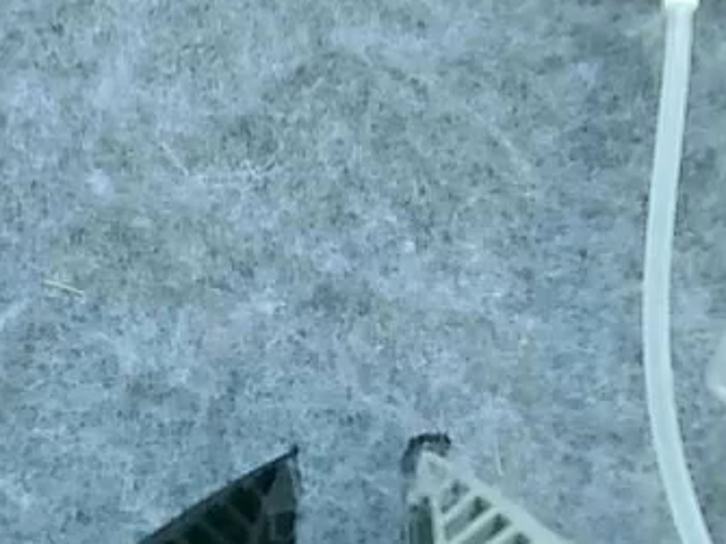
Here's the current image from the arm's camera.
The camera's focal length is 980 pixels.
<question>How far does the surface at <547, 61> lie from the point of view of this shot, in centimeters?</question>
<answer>The depth is 13.6cm.</answer>
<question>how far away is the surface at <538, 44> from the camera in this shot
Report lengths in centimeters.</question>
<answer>13.7cm or so.</answer>
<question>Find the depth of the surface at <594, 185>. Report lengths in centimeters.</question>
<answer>Roughly 13.3cm from the viewpoint.</answer>
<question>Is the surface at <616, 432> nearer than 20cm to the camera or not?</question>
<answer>yes</answer>
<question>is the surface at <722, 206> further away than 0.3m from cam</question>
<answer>no</answer>
